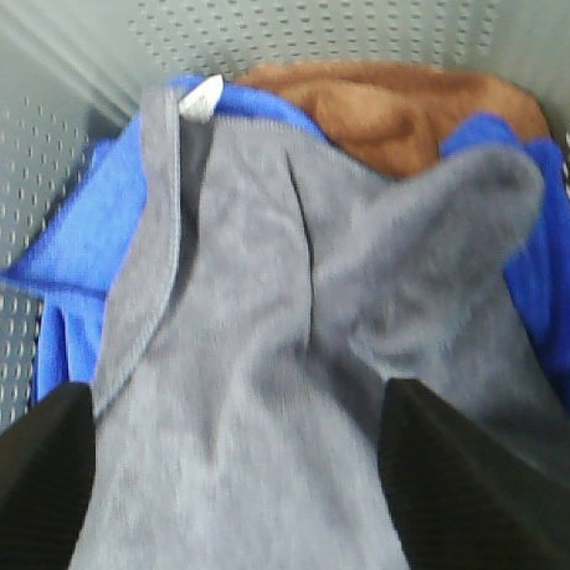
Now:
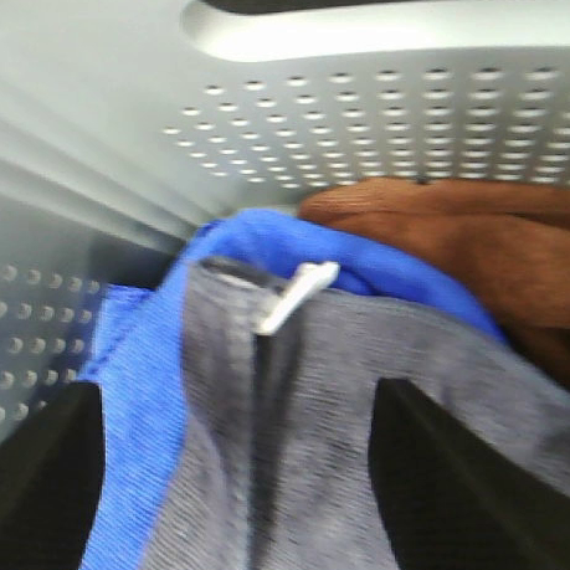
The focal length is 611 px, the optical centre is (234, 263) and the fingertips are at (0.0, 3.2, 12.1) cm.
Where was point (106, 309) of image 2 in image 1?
[95, 156]
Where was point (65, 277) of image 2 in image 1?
[69, 126]
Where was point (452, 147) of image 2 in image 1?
[297, 39]
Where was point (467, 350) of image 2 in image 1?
[303, 143]
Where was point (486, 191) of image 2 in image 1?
[323, 67]
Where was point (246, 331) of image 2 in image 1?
[174, 116]
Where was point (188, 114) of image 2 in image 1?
[140, 9]
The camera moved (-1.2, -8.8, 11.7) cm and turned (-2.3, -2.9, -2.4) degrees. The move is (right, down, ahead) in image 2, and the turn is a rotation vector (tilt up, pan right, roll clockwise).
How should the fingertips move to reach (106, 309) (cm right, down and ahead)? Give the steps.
Same point in image 1: (95, 156)
Lens distortion: small
With the camera's turn undone = (95, 156) rotated by (2.3, 2.9, 2.4) degrees = (131, 127)
Shift in y = 127 - 309 = -182 px
Pixels from centre = 127 - 263 = -136 px
Depth = (focal length · move down - pixels from centre · move ahead) / shift = (611 · (-8.8) - (-136) · 11.7) / (-182) = (-5376.8 - (-1591.2)) / (-182) = -3785.6 / (-182) = 20.8 cm
Right of the camera = (x - centre x) · depth / focal length = (106 - 234) · 20.8 / 611 = -4.4 cm
Down from the camera = (y - centre y) · depth / focal length = (309 - 263) · 20.8 / 611 = 1.6 cm
Offset = (right, down, depth) - fingertips = (-4.4, 1.6, 20.8) - (0.0, 3.2, 12.1) = (-4.4, -1.6, 8.7) cm
Between the fingers? no
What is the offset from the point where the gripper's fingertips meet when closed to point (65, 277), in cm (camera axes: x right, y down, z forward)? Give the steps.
Same point in image 1: (69, 126)
Lens distortion: small
With the camera's turn undone = (69, 126) rotated by (2.3, 2.9, 2.4) degrees = (107, 96)
Shift in y = 96 - 277 = -181 px
Pixels from centre = 96 - 263 = -167 px
Depth = (focal length · move down - pixels from centre · move ahead) / shift = (611 · (-8.8) - (-167) · 11.7) / (-181) = (-5376.8 - (-1953.9)) / (-181) = -3422.9 / (-181) = 18.9 cm
Right of the camera = (x - centre x) · depth / focal length = (65 - 234) · 18.9 / 611 = -5.2 cm
Down from the camera = (y - centre y) · depth / focal length = (277 - 263) · 18.9 / 611 = 0.4 cm
Offset = (right, down, depth) - fingertips = (-5.2, 0.4, 18.9) - (0.0, 3.2, 12.1) = (-5.2, -2.8, 6.8) cm
Between the fingers? no
